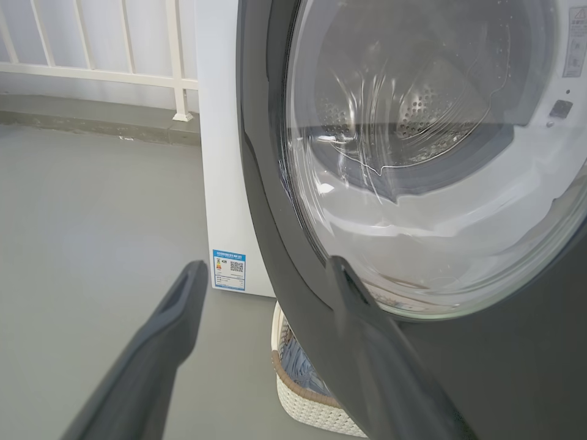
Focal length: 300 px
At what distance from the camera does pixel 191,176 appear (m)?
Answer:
0.987
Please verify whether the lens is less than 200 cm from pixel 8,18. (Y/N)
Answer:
Y.
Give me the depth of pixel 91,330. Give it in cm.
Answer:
52.5
